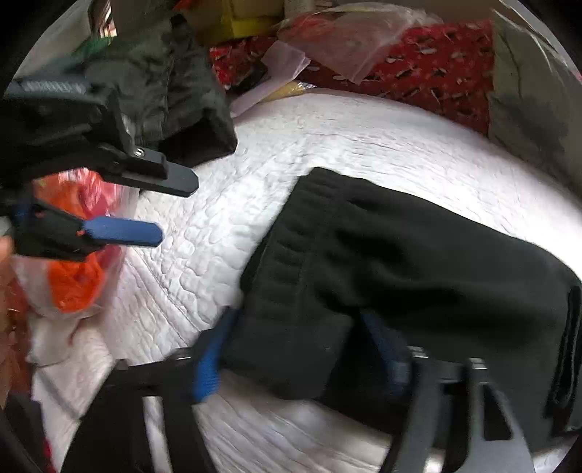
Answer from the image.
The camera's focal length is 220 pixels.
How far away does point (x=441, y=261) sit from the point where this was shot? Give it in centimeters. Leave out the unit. 11.0
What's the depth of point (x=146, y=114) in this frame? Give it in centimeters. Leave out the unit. 20.0
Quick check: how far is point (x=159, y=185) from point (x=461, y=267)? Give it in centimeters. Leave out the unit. 17.2
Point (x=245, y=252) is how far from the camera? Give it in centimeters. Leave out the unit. 16.1
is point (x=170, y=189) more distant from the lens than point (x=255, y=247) no
